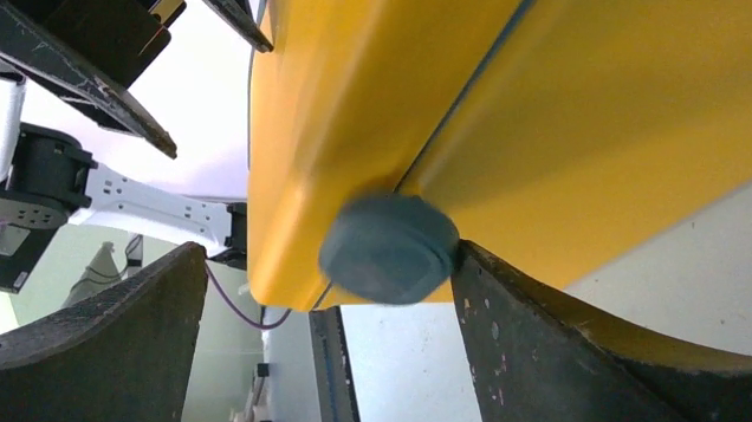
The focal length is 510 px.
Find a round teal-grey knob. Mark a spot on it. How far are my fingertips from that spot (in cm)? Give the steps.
Where the fingertips would meet: pixel (328, 245), depth ≈ 14.9 cm
Round teal-grey knob: pixel (387, 250), depth ≈ 13.6 cm
Forward = object depth − fingertip depth = 13.6 − 14.9 = -1.3 cm
Right of the fingertips ≈ 1.6 cm
Down from the fingertips ≈ 0.0 cm
Distance = √(forward² + right² + down²) = √((-1.3)² + 1.6² + 0.0²) = 2.1 cm
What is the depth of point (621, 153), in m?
0.143
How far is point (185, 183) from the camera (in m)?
1.096
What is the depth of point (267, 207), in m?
0.185
